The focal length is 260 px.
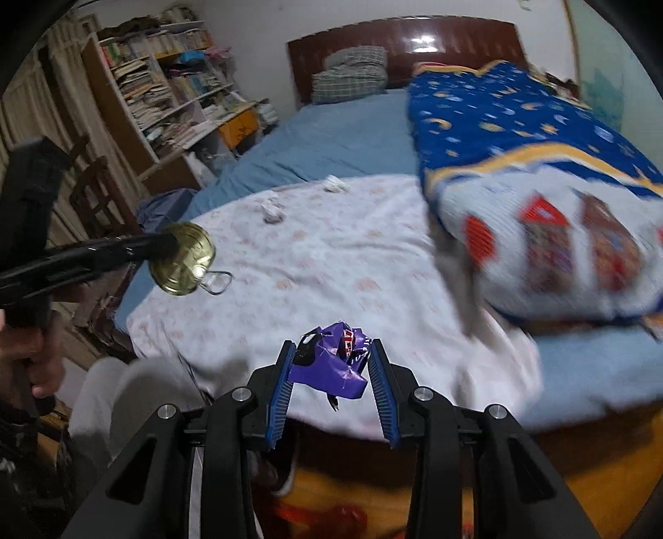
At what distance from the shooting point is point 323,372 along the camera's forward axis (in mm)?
112

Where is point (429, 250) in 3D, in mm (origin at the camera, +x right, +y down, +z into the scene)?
(146, -51, 358)

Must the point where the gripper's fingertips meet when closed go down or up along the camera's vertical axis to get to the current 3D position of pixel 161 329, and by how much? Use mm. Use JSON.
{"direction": "down", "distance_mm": 45}

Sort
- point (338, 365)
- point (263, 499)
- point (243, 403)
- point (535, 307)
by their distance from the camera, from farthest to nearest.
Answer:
point (263, 499), point (535, 307), point (338, 365), point (243, 403)

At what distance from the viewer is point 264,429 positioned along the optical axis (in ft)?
0.209

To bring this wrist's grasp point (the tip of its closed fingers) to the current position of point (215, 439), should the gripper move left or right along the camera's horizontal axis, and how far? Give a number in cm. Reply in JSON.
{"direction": "left", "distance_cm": 3.2}

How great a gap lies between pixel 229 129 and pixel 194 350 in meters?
1.518

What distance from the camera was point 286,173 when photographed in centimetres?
69.1

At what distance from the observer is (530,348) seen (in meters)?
0.170

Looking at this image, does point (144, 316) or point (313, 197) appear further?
point (313, 197)

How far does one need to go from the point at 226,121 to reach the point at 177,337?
147.7 centimetres

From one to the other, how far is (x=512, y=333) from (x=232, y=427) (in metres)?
0.230

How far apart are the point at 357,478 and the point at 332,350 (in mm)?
669

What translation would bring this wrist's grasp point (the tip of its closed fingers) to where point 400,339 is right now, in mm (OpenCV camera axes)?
(73, 22, 133)

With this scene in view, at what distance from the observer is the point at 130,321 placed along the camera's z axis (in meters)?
0.430

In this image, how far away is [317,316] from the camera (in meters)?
0.322

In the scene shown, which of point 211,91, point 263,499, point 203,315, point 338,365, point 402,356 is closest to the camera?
point 338,365

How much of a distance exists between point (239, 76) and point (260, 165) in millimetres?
1612

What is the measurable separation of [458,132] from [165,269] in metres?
0.585

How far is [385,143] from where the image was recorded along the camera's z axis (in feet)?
2.247

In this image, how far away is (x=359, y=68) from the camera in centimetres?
112.3

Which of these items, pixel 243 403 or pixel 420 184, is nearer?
pixel 243 403

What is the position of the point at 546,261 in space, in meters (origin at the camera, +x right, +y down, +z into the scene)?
(0.190, -0.021, 0.164)

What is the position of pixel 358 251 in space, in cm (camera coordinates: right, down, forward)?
(4.3, -5.3, 39.8)

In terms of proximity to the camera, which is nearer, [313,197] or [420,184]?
[420,184]

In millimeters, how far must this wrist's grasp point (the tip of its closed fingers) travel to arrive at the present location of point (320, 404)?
136

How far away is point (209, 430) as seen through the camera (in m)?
0.058
